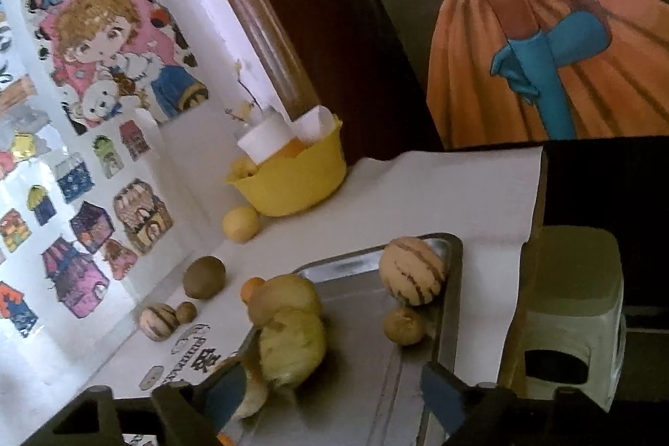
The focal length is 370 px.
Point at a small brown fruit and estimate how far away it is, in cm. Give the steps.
Position in the image: (404, 326)
Edges: (389, 312), (419, 342)
Span in the image = √((419 − 389)² + (342 − 312)²) = 42 px
Physical span ≈ 3.1 cm
Distance = focal length × physical span / span in the image = 370 × 3.1 / 42 = 27.3 cm
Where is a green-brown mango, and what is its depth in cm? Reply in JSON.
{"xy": [291, 346], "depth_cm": 26.9}
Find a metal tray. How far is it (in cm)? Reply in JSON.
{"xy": [379, 412], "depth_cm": 23.7}
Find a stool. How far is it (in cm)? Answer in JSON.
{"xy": [571, 304], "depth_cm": 53.8}
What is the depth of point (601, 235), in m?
0.597
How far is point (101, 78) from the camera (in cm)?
42.9
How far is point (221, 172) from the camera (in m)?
0.618
